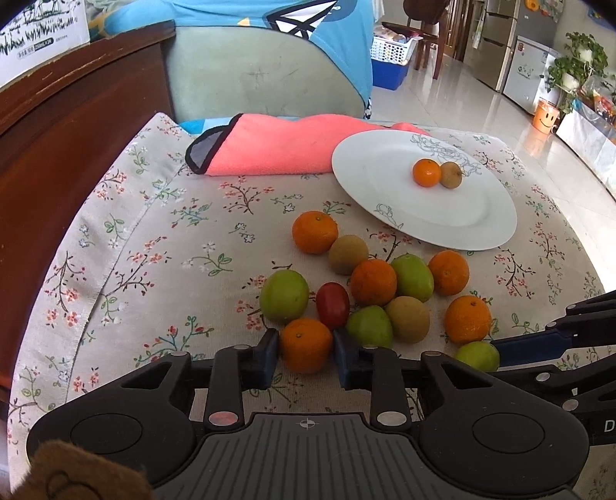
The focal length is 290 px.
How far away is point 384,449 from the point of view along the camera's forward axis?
1.91 inches

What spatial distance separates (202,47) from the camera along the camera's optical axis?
1.038ft

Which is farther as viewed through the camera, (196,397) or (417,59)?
(417,59)

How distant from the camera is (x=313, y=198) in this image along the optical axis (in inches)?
10.18

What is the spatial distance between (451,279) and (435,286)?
14 mm

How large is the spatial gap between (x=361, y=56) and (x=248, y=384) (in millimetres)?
435

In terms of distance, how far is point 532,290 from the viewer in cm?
19.9

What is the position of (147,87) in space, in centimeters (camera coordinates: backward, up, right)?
(-28.9, 24.3, -21.9)

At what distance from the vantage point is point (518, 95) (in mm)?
1833

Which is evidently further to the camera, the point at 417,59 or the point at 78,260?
the point at 417,59

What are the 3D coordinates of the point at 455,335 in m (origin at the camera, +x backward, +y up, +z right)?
(-0.160, -0.044, 0.092)

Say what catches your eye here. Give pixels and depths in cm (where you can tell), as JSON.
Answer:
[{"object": "dark wooden headboard", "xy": [66, 154]}, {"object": "pink folded cloth", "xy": [270, 147], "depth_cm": 27.6}]

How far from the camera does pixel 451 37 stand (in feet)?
10.006

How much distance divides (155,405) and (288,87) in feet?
1.456

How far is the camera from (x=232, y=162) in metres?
0.263

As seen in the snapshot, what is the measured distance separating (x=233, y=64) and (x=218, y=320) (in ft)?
1.249

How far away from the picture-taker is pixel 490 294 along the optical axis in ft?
0.641

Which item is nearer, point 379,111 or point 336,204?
point 336,204
